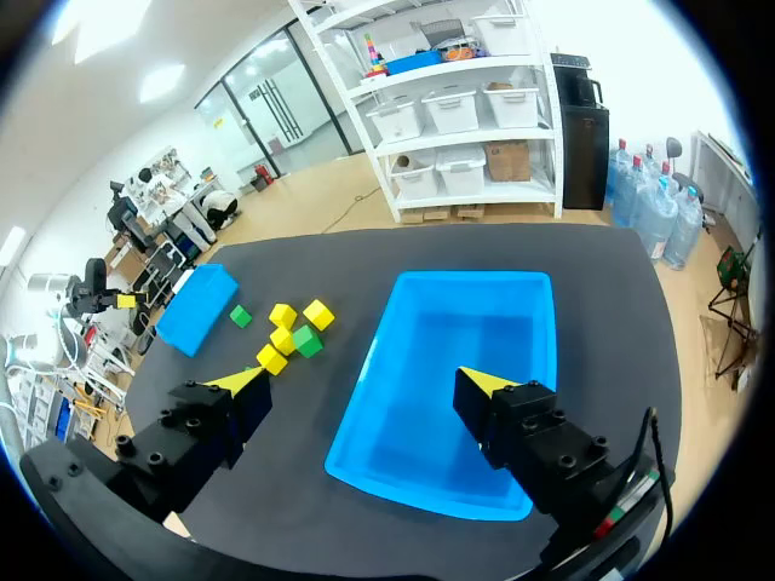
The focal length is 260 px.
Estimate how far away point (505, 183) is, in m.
1.38
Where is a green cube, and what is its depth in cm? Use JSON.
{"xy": [308, 344], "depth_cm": 34.4}
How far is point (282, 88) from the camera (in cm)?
266.9
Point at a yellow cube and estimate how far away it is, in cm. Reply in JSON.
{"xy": [321, 317], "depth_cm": 37.3}
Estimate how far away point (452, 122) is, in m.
1.13
